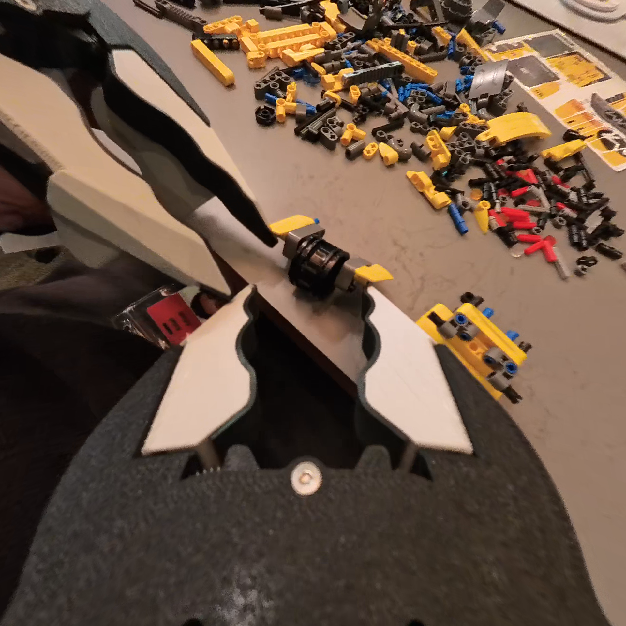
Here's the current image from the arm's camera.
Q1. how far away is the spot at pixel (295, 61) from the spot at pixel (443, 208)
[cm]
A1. 17.6 cm.

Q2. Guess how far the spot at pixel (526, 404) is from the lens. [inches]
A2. 5.8 in.

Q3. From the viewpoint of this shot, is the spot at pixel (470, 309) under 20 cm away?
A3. Yes.

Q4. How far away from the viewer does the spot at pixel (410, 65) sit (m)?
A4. 0.242 m.

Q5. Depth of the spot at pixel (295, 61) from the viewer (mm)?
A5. 220 mm.

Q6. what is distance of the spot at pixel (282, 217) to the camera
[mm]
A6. 176 mm.

